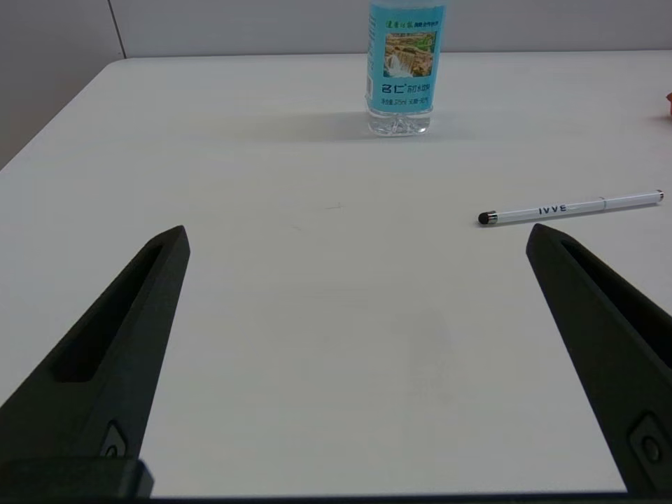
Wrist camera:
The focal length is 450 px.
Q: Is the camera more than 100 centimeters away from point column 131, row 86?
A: nope
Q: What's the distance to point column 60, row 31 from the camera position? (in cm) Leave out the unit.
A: 54.6
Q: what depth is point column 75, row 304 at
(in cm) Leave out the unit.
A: 25.1
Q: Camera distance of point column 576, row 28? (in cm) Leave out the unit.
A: 56.7
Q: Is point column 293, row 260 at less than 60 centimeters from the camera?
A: yep
